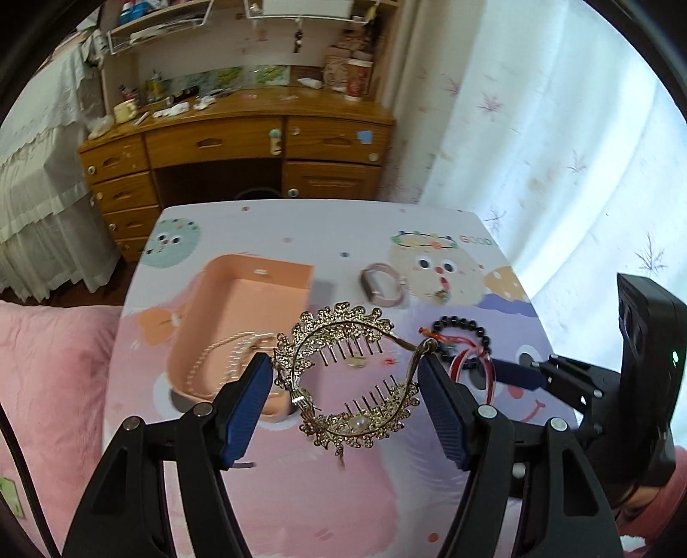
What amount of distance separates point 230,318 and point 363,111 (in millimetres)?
765

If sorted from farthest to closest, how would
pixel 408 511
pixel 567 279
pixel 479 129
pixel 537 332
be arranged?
pixel 479 129 → pixel 537 332 → pixel 567 279 → pixel 408 511

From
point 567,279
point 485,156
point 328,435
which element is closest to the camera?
point 328,435

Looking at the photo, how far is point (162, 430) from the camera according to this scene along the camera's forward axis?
0.211 feet

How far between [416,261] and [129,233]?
45.88 inches

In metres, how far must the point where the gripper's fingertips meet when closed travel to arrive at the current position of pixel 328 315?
0.023

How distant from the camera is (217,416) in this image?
0.239ft

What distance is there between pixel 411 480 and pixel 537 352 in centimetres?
29.0

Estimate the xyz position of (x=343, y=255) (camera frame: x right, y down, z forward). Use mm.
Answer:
(3, -53, 393)

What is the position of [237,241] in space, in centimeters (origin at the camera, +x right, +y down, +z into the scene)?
(-16.1, -7.6, 38.0)

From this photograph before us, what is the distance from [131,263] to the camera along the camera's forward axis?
1007 mm

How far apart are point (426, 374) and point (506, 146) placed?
0.554m

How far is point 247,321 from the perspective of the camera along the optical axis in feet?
0.993

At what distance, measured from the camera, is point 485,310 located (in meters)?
0.370

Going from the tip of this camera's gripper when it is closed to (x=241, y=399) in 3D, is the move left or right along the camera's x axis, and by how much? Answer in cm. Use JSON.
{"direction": "left", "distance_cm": 3.5}

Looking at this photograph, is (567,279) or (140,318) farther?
(567,279)

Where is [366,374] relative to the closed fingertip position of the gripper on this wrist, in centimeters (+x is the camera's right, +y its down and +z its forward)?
(2.9, 5.9, 15.8)

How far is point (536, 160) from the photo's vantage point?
12.82 inches

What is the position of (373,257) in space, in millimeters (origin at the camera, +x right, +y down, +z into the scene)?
(49, -51, 399)

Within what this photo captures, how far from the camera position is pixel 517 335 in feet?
1.148

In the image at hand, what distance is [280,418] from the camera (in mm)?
232

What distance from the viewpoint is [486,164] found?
1.544 ft

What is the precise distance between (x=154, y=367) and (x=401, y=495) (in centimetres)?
31.0

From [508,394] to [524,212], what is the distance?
0.321 meters

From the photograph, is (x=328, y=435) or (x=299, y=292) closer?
(x=328, y=435)

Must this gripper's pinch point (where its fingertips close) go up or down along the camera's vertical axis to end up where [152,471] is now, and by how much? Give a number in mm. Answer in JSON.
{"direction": "down", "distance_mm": 21}
